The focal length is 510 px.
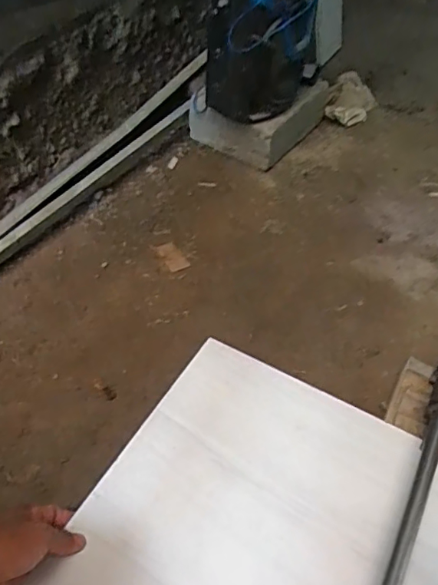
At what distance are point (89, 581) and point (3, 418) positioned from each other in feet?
0.857

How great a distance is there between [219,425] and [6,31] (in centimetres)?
65.9

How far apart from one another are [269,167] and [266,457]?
69.2 cm

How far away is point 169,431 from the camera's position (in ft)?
2.041

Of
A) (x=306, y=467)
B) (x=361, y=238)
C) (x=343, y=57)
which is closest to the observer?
(x=306, y=467)

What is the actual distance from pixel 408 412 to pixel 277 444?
0.191 metres

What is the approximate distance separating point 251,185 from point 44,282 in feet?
1.546

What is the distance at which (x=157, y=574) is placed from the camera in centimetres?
51.4

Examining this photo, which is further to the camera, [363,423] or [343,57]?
[343,57]

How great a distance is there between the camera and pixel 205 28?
1.251m

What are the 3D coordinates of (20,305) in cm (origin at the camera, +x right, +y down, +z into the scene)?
(-31.0, 2.2, 81.0)

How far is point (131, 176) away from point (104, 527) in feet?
2.292

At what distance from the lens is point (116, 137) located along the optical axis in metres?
1.074

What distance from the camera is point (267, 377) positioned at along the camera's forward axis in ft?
2.221

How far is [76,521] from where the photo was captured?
1.780 feet

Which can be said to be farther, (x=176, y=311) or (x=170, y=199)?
(x=170, y=199)

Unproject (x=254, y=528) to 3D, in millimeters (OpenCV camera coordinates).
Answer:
(38, 255, 542)

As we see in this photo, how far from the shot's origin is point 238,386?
2.194 ft

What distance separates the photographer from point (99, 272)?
88.2 cm

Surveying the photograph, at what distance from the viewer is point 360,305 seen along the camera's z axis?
0.861m

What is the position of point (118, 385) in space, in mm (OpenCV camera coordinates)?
(-141, 130, 718)

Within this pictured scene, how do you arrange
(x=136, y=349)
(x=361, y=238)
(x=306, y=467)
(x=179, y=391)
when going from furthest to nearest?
(x=361, y=238), (x=136, y=349), (x=179, y=391), (x=306, y=467)

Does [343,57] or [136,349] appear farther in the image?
[343,57]
